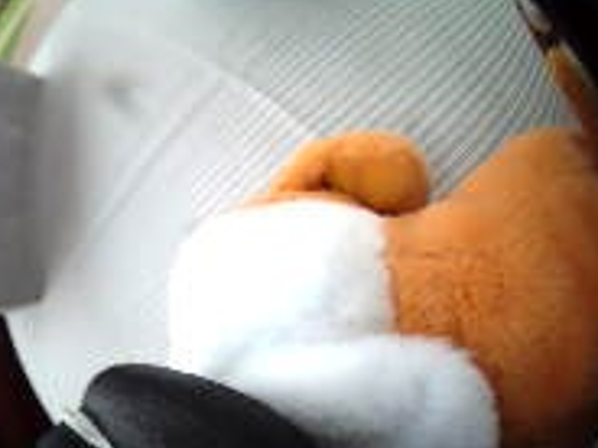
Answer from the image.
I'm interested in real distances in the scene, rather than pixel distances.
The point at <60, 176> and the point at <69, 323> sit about 0.129 m from each other.
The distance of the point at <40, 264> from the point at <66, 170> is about 0.097 m.
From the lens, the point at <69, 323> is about 0.131 m away.
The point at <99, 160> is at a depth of 0.136 m.
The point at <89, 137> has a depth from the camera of 0.139 m.
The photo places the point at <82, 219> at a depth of 0.134 m.
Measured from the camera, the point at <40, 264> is 0.139 m away.
